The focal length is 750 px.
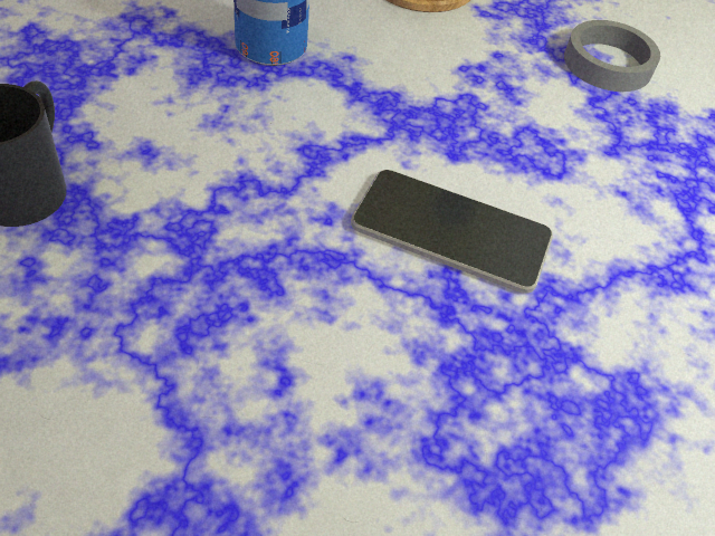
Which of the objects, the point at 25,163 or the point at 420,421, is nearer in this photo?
the point at 420,421

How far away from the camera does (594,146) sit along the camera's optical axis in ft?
2.38

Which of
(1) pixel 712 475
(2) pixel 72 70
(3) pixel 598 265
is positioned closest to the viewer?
(1) pixel 712 475

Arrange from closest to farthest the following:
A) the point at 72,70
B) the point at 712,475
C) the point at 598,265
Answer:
the point at 712,475, the point at 598,265, the point at 72,70

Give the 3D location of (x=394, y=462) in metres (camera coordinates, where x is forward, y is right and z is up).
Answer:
(0.497, 0.025, -0.129)

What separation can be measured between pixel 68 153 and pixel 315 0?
0.34 metres

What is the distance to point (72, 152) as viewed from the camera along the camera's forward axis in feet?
2.14

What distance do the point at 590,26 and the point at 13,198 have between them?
2.005 ft

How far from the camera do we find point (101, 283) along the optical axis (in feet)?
1.86

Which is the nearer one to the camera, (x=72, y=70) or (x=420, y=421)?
(x=420, y=421)

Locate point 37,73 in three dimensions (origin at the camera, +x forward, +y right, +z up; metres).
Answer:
(0.715, -0.305, 0.186)

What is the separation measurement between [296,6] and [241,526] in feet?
1.58

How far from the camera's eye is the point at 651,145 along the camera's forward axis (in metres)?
0.74

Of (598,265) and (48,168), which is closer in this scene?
(48,168)

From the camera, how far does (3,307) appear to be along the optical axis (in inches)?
21.42

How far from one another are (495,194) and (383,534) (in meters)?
0.33

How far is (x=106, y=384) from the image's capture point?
51.3cm

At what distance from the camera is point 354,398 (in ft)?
1.72

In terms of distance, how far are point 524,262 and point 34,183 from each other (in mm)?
389

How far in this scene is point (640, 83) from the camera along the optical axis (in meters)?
0.79

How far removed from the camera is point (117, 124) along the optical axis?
26.79 inches

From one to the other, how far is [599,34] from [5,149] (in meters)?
0.62

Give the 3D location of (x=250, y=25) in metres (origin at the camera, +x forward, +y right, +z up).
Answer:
(0.723, -0.103, 0.234)
